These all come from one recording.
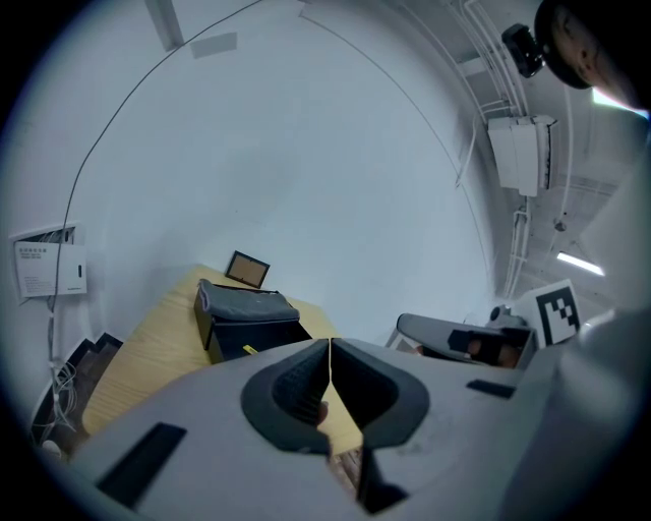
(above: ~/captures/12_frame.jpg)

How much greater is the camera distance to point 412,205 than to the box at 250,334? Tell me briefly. 53.0 cm.
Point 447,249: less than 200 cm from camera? yes
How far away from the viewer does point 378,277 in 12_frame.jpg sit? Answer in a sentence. I'd estimate 87.6 cm.
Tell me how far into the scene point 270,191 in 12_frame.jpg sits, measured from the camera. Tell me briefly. 53.9 cm or so.
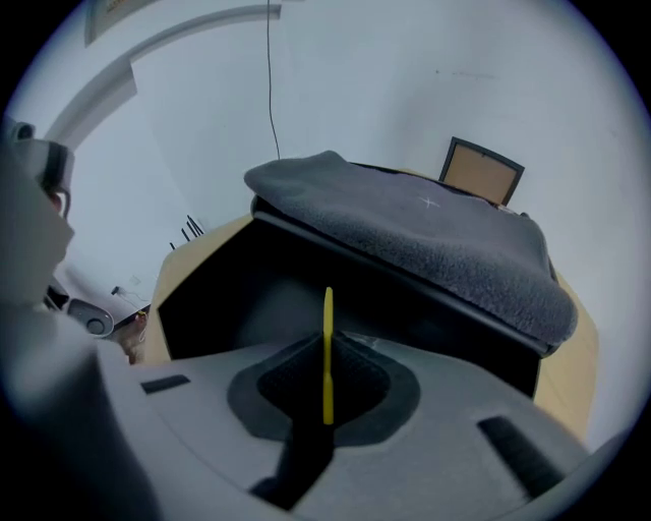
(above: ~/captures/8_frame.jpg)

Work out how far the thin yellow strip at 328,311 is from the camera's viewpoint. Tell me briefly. 12.2 cm from the camera.
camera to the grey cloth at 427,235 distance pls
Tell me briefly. 7.0 cm.
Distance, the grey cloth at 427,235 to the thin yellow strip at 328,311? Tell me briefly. Roughly 9.2 cm in a straight line.
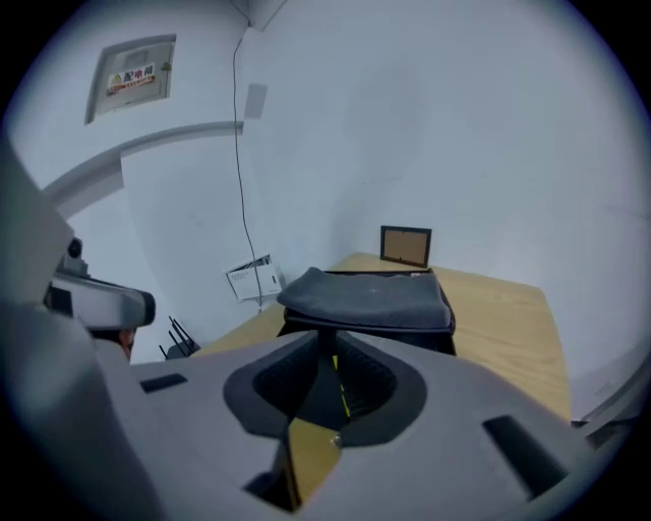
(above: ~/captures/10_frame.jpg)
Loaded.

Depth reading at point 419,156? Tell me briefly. Looks like 30.4 cm.
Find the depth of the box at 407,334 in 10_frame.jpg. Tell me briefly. Around 17.0 cm.
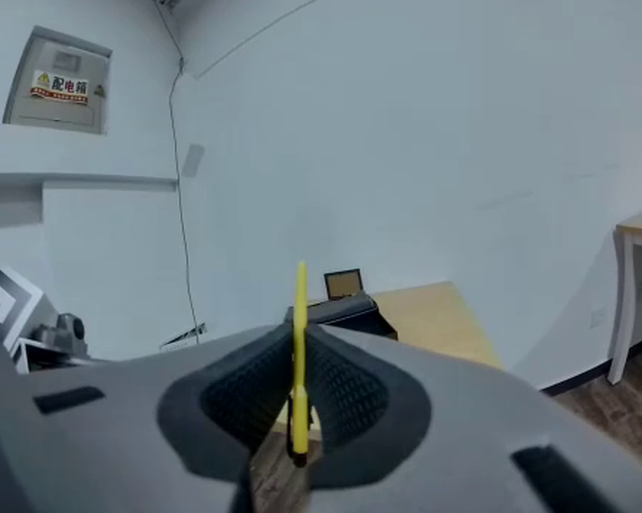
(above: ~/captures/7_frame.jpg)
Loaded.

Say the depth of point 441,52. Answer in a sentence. It's roughly 56.2 cm from the lens.
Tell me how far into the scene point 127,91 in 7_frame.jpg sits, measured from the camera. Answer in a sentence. The depth is 66.2 cm.
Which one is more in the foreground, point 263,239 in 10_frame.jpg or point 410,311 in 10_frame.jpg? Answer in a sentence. Point 410,311 in 10_frame.jpg is the nearer one.
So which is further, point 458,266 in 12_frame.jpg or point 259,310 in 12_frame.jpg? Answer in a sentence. Point 458,266 in 12_frame.jpg is further away.
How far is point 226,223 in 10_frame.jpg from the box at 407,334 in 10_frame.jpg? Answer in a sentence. That's roughly 92.3 cm.
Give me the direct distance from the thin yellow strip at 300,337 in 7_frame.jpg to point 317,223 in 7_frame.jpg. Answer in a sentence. It's about 79.1 cm.
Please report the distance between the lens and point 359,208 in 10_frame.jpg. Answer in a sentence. Its depth is about 49.2 cm.
